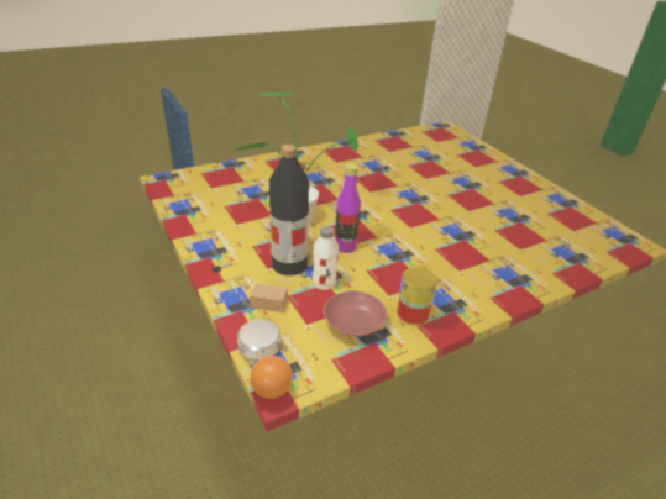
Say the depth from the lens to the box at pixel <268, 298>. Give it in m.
1.1 metres.
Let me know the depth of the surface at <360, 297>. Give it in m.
About 1.1 metres from the camera.
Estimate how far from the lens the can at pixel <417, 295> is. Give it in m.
The can at pixel <417, 295> sits about 1.1 metres away.
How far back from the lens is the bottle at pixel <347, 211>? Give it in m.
Depth: 1.2 metres.
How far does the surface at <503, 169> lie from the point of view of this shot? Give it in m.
Roughly 1.7 metres from the viewpoint.
